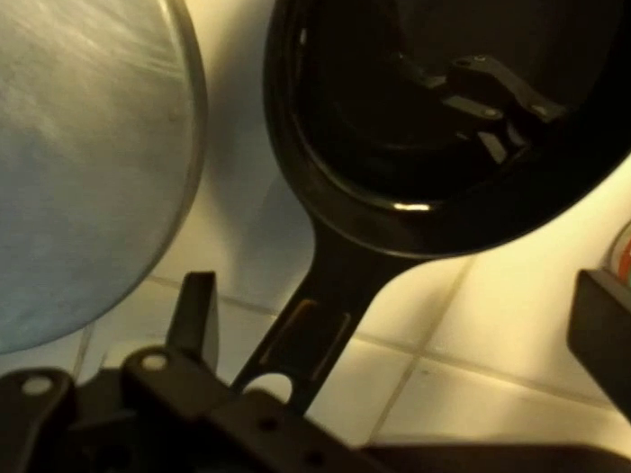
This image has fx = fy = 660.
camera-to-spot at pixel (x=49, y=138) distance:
161 millimetres
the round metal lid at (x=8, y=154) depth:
161 millimetres
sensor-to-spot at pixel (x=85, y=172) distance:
166 millimetres
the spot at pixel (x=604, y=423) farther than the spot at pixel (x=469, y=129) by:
83 millimetres
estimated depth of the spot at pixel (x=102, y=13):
148 millimetres
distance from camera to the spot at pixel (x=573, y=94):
168 millimetres
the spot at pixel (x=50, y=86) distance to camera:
154 millimetres
